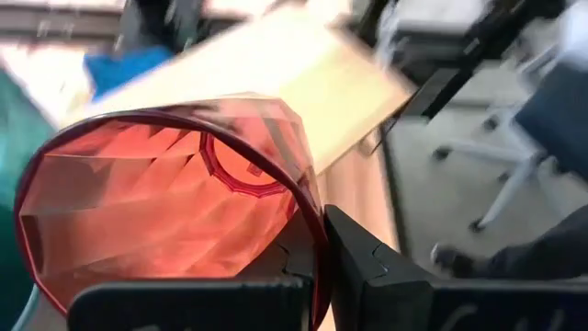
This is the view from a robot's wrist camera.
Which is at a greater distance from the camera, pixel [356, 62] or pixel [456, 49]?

pixel [456, 49]

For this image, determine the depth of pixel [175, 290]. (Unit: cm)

~3.4 cm

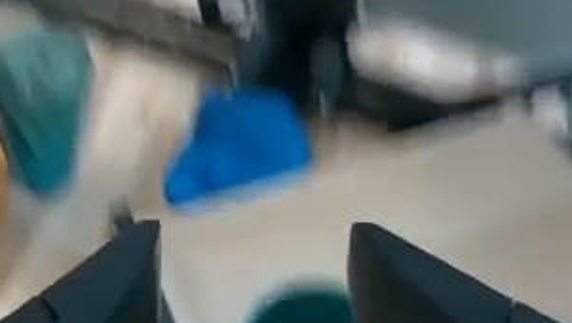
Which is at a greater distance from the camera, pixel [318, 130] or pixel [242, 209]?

pixel [318, 130]

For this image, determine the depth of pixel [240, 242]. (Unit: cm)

~44.3 cm

